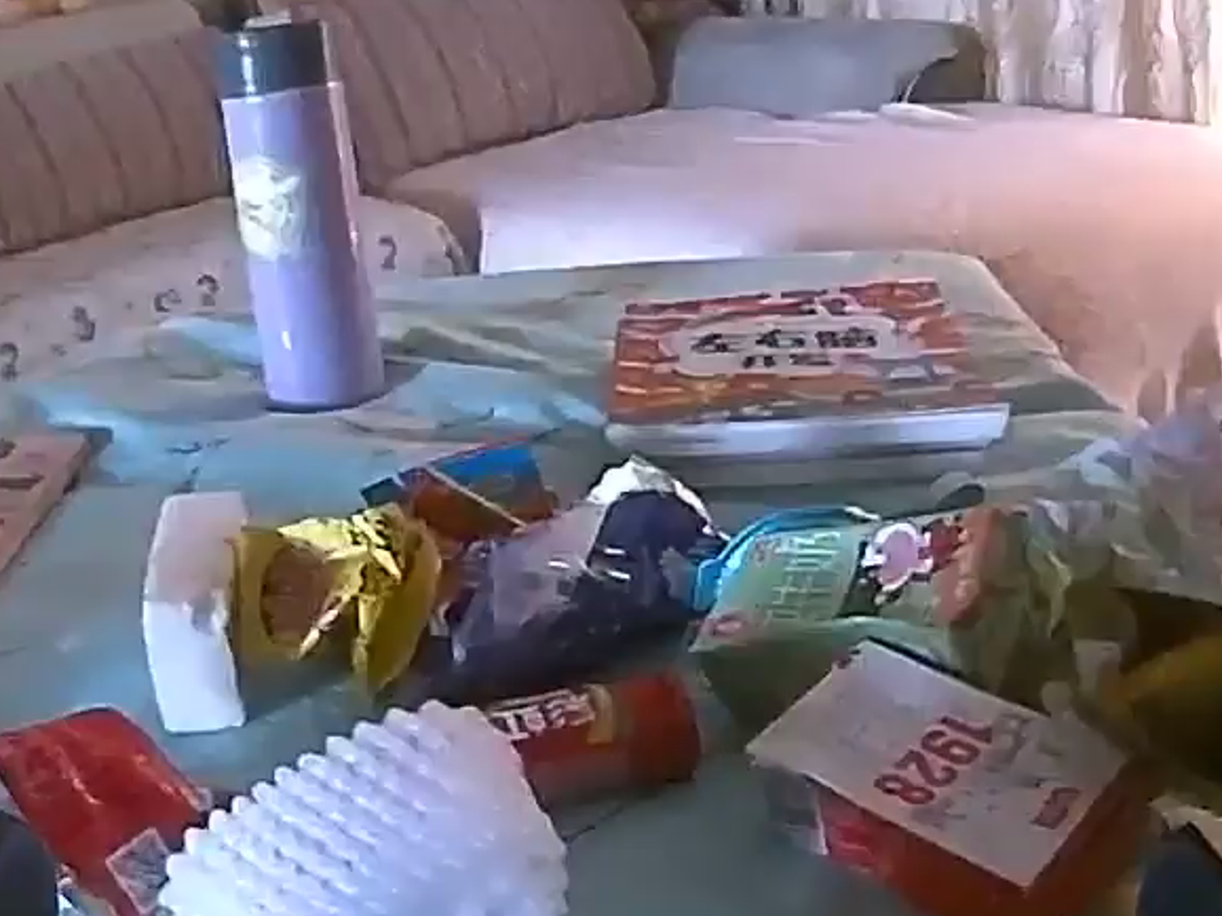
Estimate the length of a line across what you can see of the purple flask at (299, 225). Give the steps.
Actual size: about 19.4 cm
Opposite edges: (269, 17), (327, 409)
Apparent size = sqrt((327 - 269)^2 + (409 - 17)^2) = 396 px
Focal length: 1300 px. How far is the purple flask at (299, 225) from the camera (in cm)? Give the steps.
Depth = focal length * actual size / apparent size = 1300 * 19.4 / 396 = 63.7 cm
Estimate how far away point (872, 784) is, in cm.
28.2
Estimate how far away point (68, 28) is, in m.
2.10
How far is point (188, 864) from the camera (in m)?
0.26
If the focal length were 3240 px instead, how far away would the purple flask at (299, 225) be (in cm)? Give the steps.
Depth = focal length * actual size / apparent size = 3240 * 19.4 / 396 = 158.7 cm
